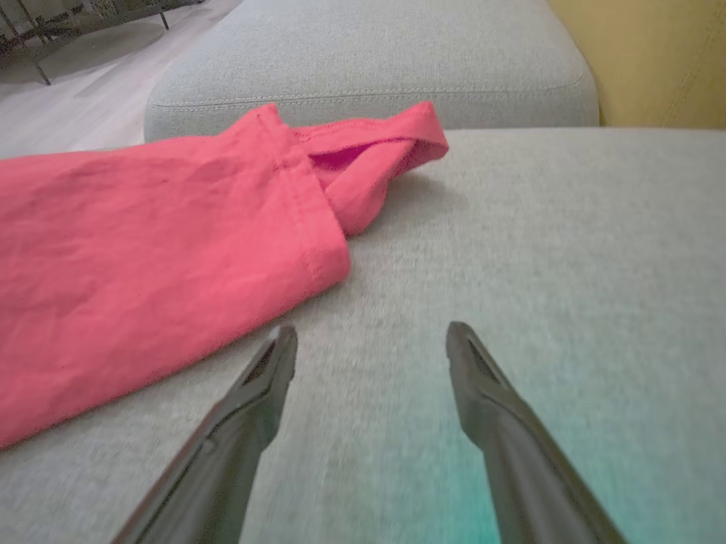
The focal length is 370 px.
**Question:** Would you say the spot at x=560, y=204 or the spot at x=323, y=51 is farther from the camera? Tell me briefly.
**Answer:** Farther: the spot at x=323, y=51

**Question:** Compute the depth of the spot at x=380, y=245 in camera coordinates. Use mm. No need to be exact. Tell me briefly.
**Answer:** 159 mm, roughly.

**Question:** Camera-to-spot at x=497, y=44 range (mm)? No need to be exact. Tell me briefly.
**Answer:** Looks like 417 mm.

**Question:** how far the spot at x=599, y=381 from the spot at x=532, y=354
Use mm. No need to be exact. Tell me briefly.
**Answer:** About 20 mm, straight-line.

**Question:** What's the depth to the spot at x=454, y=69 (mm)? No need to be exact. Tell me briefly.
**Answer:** About 399 mm from the camera.

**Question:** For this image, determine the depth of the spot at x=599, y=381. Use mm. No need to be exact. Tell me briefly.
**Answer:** About 108 mm from the camera.

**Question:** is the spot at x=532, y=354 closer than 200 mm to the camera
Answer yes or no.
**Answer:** yes

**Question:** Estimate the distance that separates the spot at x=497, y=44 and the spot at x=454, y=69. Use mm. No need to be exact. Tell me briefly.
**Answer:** approx 65 mm

